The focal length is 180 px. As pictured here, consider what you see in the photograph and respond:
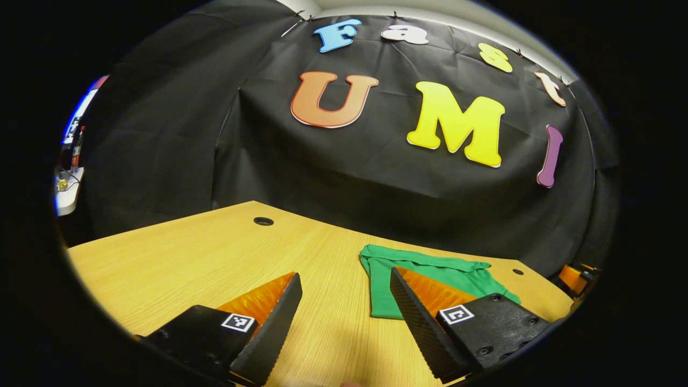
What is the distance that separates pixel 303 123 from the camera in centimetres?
51.8

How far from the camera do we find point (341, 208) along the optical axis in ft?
1.734

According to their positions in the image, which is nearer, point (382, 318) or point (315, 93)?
point (382, 318)

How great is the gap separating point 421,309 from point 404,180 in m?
0.450

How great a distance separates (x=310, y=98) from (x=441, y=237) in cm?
68.3

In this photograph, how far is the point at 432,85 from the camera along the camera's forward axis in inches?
16.54

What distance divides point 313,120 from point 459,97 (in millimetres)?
521

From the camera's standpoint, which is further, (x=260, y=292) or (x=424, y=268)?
(x=424, y=268)

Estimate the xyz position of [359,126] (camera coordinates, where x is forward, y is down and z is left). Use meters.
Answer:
(0.487, -0.240, -0.047)

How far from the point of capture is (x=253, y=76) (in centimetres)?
51.0

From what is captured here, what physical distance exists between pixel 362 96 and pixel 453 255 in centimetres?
64.9

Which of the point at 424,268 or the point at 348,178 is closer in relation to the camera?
the point at 424,268

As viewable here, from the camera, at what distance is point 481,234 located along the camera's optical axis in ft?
1.472

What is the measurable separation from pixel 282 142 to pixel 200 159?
0.374m

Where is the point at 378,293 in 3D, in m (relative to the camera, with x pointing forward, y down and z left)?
(0.228, 0.174, -0.054)

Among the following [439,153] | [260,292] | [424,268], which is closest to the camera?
[260,292]

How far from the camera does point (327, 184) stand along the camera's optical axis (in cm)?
52.6

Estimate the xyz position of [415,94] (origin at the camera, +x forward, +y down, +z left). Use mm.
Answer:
(446, -382, -238)

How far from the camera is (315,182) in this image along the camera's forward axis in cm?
53.3

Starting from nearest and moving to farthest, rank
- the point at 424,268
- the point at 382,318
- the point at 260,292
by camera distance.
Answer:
the point at 260,292 → the point at 382,318 → the point at 424,268

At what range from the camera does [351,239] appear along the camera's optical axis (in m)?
0.435

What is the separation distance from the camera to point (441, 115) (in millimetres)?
431

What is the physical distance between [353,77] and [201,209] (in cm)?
86.6
